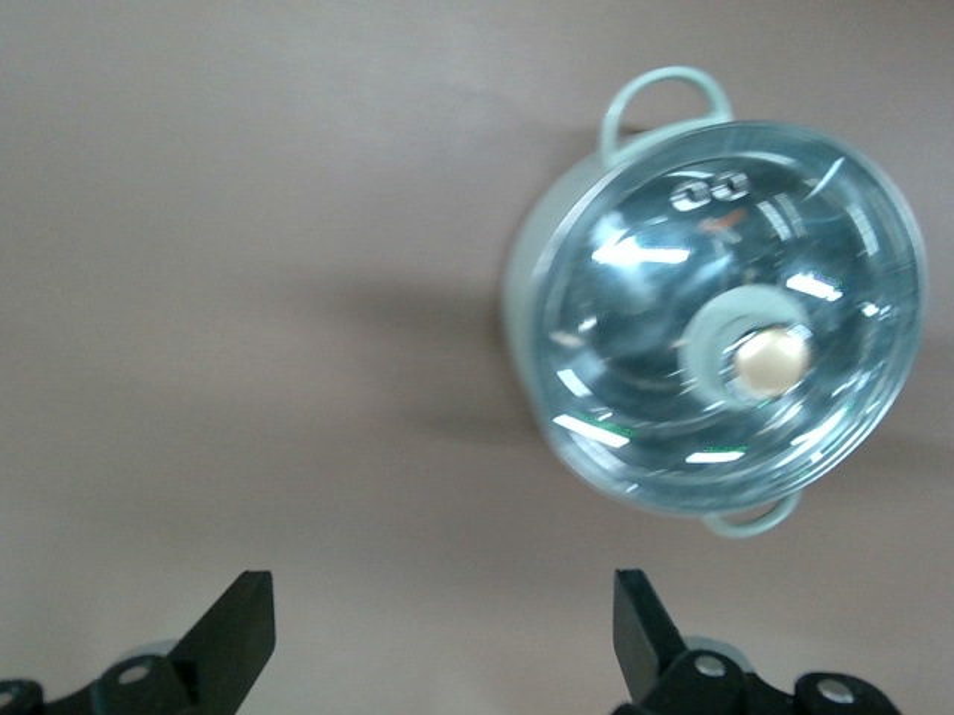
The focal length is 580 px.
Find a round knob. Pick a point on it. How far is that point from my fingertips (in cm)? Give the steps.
Where the fingertips would meet: pixel (445, 582), depth ≈ 16.4 cm
Round knob: pixel (772, 358), depth ≈ 28.8 cm
Forward = object depth − fingertip depth = 28.8 − 16.4 = 12.4 cm
Right of the fingertips ≈ 15.6 cm
Down from the fingertips ≈ -6.5 cm
Total distance = √(forward² + right² + down²) = √(12.4² + 15.6² + (-6.5)²) = 21.0 cm
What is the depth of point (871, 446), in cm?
52.7
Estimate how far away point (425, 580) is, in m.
0.549
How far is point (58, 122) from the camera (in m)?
0.411
